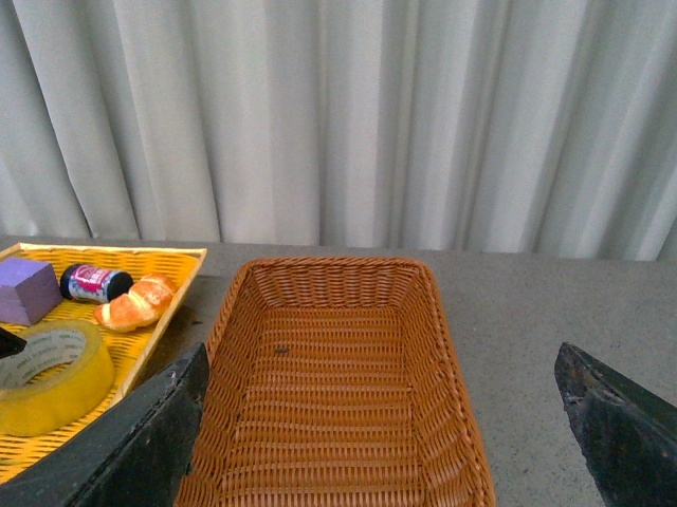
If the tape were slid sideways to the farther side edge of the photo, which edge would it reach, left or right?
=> right
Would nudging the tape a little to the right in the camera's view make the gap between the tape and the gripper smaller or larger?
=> smaller
